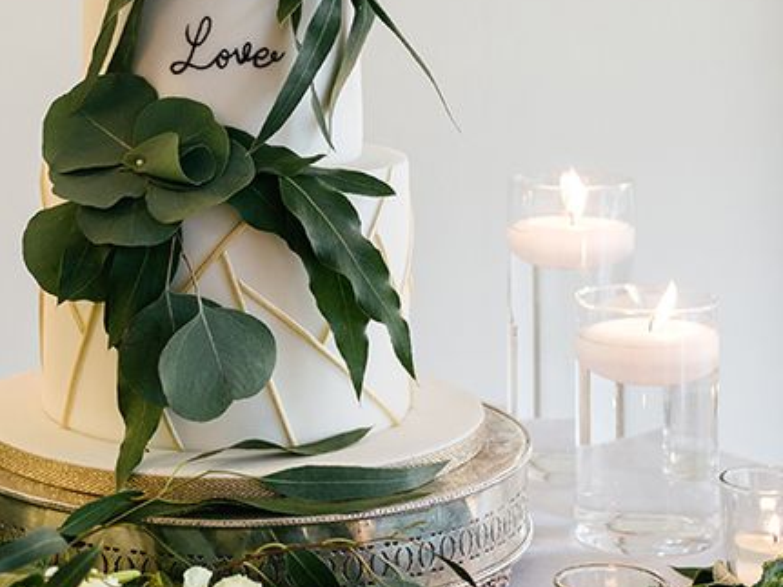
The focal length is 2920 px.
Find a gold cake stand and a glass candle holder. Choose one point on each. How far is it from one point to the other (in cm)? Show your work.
Gold cake stand: pixel (346, 538), depth ≈ 177.7 cm
Glass candle holder: pixel (544, 297), depth ≈ 229.8 cm
Gap across the image ≈ 24.3 cm
Depth gap = 229.8 - 177.7 = 52.1 cm
Total distance = √(gap across the image² + depth gap²) = √(24.3² + 52.1²) = 57.5 cm
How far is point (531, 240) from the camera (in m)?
2.274
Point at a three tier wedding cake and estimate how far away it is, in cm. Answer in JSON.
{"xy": [222, 166], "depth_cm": 182.7}
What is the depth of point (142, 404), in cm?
182.3
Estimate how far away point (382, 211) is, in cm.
190.7
